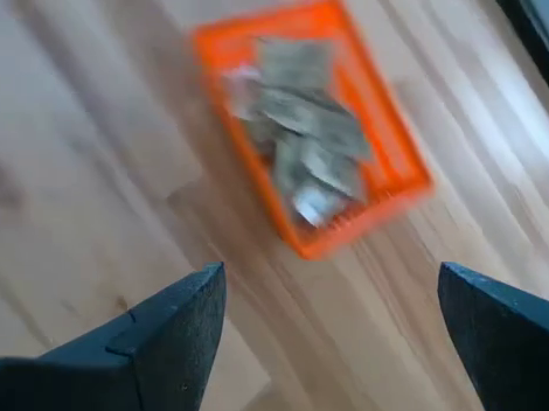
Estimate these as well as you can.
Q1. How should I move — left/right, up/down — so the gripper aims at the filled bin at column 313, row 140?
A1. left: 0.2 centimetres, then up: 0.8 centimetres

Q2. How far ahead of the fingertips, in the direction they point, is the filled bin at column 313, row 140?
A2. 17.4 centimetres

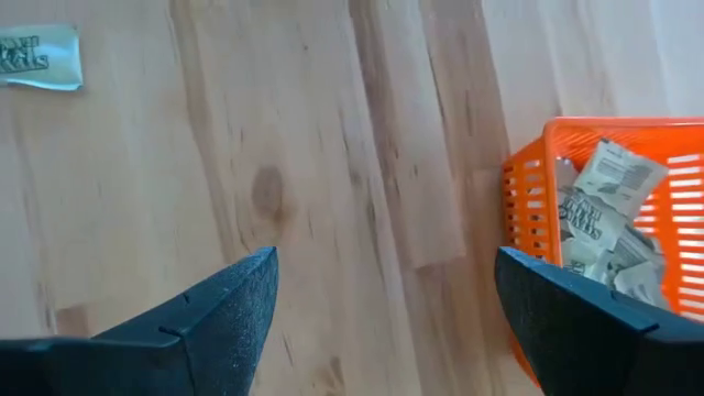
Q3. How should I move — left/right, up/down — so the gripper aims at the lone sachet at column 39, row 57?
A3. left: 16.9 centimetres, then up: 6.0 centimetres

Q4. How far ahead of the fingertips, in the direction they point, is the lone sachet at column 39, row 57?
A4. 9.3 centimetres

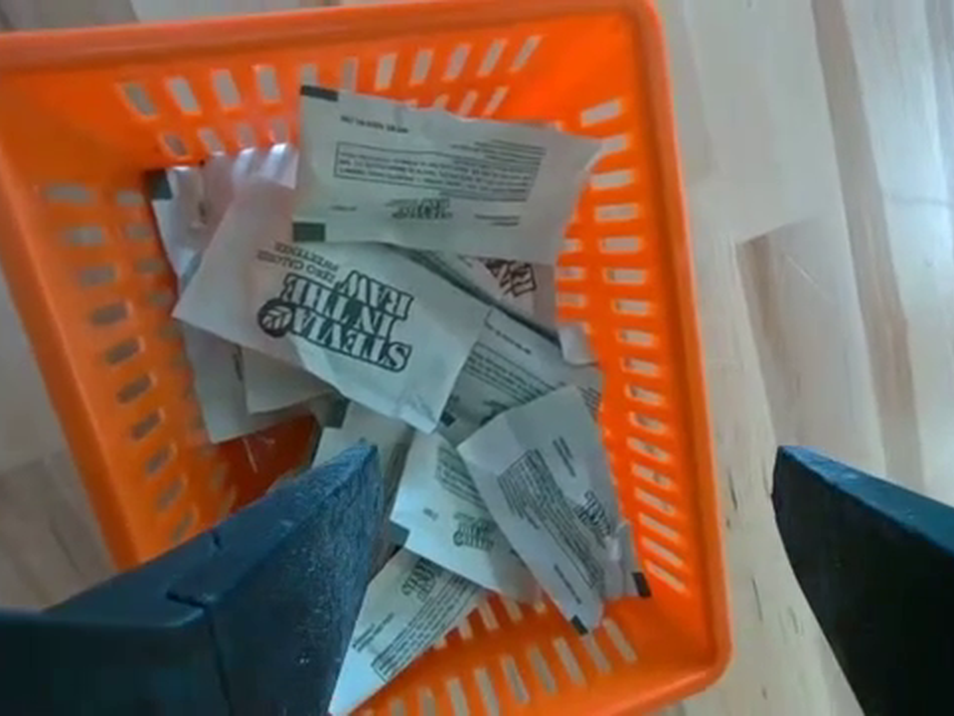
Q5. How should I move — left/right, up/down — so the gripper aims at the orange basket at column 674, row 358?
A5. right: 2.2 centimetres, then up: 0.7 centimetres

Q6. How far ahead of the fingertips, in the direction they point, is the orange basket at column 674, row 358?
A6. 3.6 centimetres

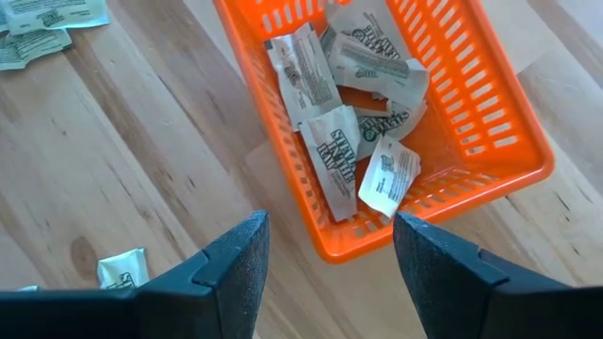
Q7. How should I move — left/right, up/down — so the gripper aims at the bin at column 528, row 169?
A7. right: 9.1 centimetres, then up: 0.8 centimetres

Q8. How far ahead of the fingertips, in the direction they point, is the bin at column 528, row 169?
A8. 3.4 centimetres

